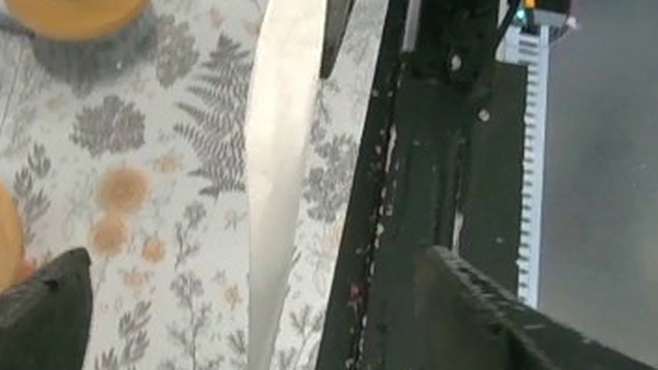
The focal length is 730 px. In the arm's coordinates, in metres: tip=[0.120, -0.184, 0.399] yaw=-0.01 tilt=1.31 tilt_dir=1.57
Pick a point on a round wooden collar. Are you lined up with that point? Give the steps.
Round wooden collar: at (60, 17)
Where the gripper would land if lowered straight down: (250, 269)
Gap right in the picture ≈ -0.144 m
Gap up in the picture ≈ 0.284 m
Picture right, in the arm's axes = (cos(yaw), sin(yaw)) = (cos(-0.01), sin(-0.01)) = (1.000, -0.010)
Picture up, in the arm's axes = (-sin(yaw), cos(yaw)) = (0.010, 1.000)
Move = gap right × picture right + gap up × picture up = -0.144 × (1.000, -0.010) + 0.284 × (0.010, 1.000) = (-0.141, 0.285) m
Goal = tip + move = (0.120, -0.184) + (-0.141, 0.285) = (-0.021, 0.101) m
Length of the move = √((-0.141)² + 0.285²) = 0.318 m
Lined up (within 0.02 m)? 0.318 ≥ 0.02, so no
